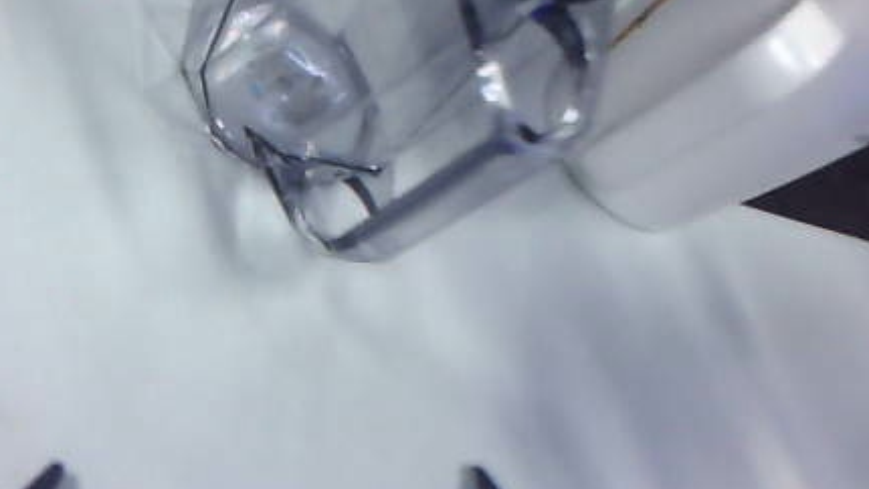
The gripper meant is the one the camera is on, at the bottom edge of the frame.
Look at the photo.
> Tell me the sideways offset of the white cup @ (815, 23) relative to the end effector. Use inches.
4.8 inches to the right
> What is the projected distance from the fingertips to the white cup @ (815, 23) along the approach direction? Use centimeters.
14.9 centimeters
